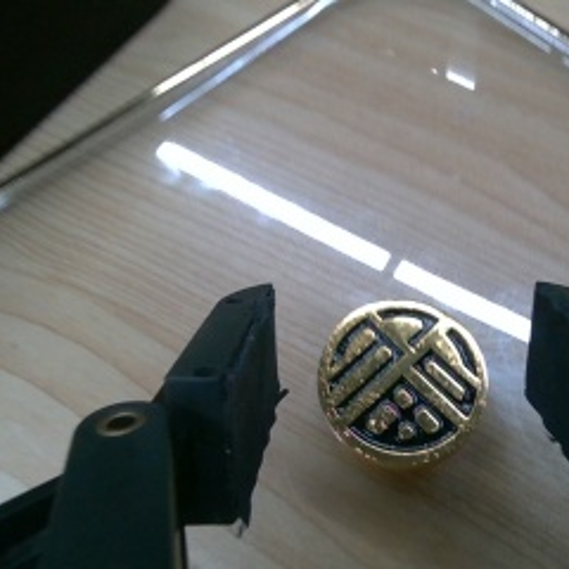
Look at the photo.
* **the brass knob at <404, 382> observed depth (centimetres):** 11.8
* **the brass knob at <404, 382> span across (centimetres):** 3.8
